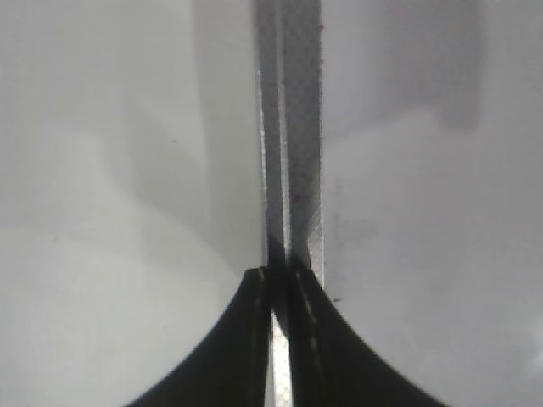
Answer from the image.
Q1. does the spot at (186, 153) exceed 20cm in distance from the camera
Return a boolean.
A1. False

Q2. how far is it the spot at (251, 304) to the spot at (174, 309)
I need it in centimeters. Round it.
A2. I get 5cm.

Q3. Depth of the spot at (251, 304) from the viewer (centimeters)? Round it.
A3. I'd estimate 9cm.

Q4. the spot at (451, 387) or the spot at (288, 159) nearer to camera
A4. Pretty sure it's the spot at (288, 159).

